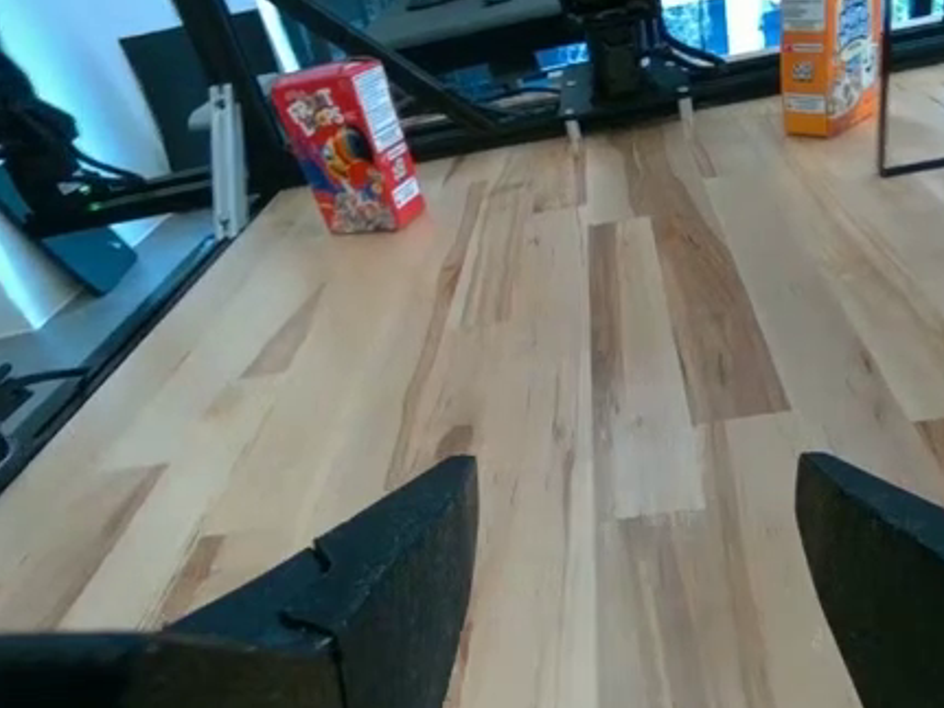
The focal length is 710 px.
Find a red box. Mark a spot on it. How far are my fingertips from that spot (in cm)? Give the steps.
Where the fingertips would meet: at (645, 482), depth ≈ 10.9 cm
Red box: at (334, 104), depth ≈ 52.1 cm
Forward = object depth − fingertip depth = 52.1 − 10.9 = 41.2 cm
Right of the fingertips ≈ -19.0 cm
Down from the fingertips ≈ -20.8 cm
Straight-line distance = √(forward² + right² + down²) = √(41.2² + (-19.0)² + (-20.8)²) = 49.9 cm
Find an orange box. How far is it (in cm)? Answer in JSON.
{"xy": [815, 117], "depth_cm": 55.5}
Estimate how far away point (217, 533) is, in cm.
31.6
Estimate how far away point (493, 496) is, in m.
0.302
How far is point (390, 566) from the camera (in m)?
0.071
